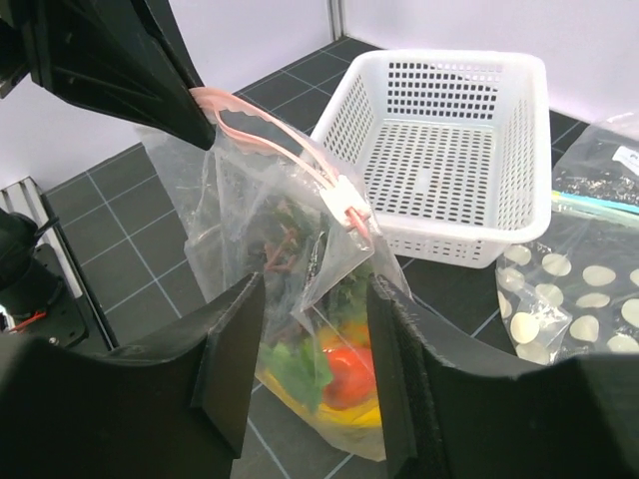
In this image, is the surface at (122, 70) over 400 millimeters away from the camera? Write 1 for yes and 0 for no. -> 0
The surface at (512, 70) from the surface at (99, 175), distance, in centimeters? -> around 67.6 centimeters
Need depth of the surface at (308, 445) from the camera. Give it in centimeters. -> around 35.5 centimeters
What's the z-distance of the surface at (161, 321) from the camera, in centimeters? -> around 46.3 centimeters
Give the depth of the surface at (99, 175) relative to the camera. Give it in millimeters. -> around 674 millimeters
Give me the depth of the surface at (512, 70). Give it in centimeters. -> around 53.6 centimeters
